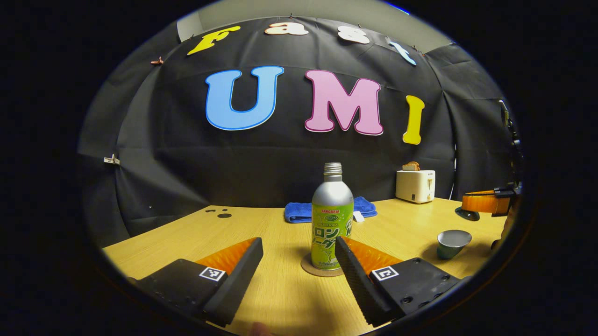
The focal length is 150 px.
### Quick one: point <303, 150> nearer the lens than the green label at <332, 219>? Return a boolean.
false

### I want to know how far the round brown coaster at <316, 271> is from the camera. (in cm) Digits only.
18.4

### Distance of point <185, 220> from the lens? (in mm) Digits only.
369

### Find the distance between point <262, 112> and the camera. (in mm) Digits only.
480

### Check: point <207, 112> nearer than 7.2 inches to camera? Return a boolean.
false

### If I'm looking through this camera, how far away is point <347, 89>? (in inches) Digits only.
19.1

